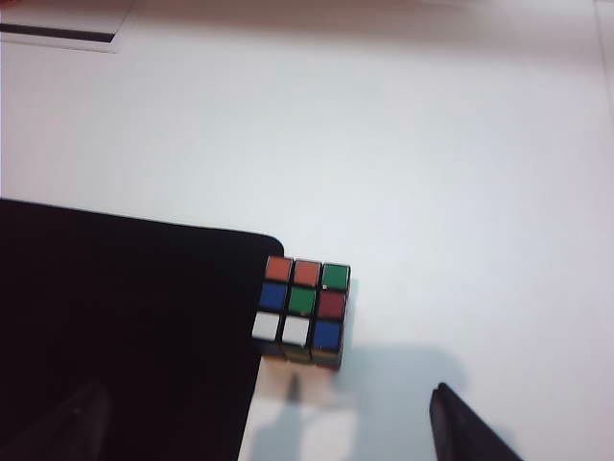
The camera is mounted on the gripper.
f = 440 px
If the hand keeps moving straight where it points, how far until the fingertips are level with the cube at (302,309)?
14.5 cm

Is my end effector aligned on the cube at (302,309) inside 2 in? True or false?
False

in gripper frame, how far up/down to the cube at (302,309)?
Down by 10.4 cm

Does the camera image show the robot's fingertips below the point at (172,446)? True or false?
False

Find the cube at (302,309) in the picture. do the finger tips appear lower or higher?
Lower

